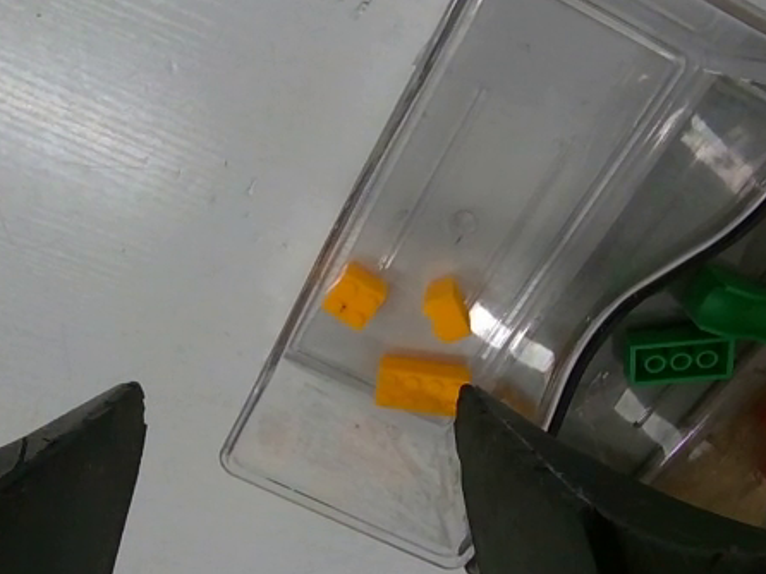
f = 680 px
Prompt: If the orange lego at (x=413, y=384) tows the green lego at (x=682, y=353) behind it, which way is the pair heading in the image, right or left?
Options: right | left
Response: left

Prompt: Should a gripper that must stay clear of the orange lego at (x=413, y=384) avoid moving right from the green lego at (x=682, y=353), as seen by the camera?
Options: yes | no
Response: no

